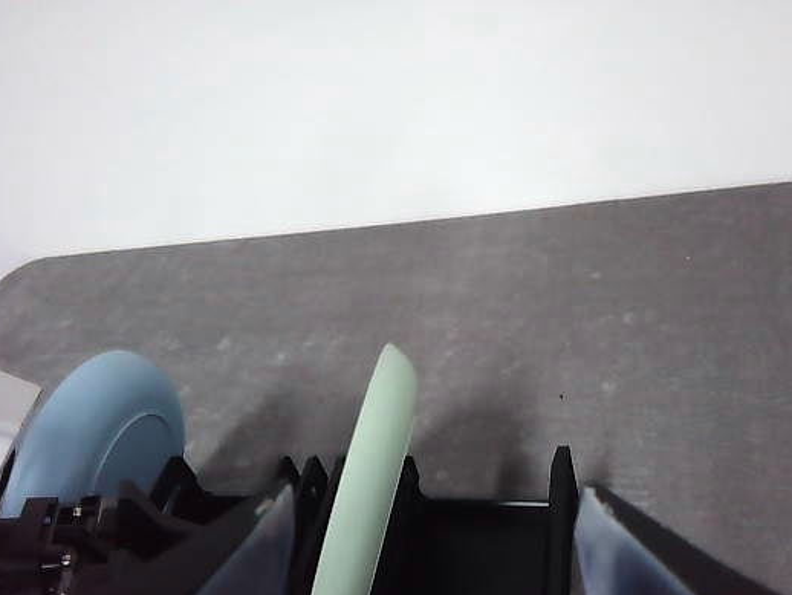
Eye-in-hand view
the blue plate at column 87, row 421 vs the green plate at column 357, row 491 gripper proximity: The green plate
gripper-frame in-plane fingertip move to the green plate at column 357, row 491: Left 2 in; down 4 in
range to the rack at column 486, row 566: 4 in
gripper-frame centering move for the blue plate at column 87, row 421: Left 8 in; down 4 in
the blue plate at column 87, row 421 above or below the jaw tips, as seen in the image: Above
